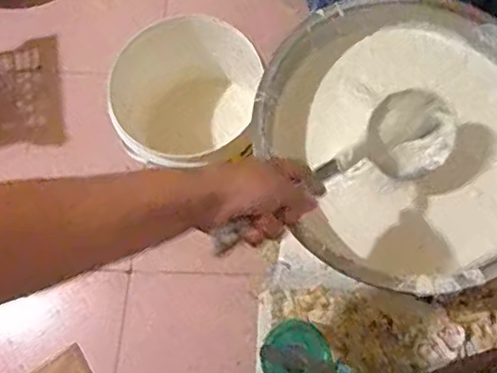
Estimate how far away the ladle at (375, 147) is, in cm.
61.8
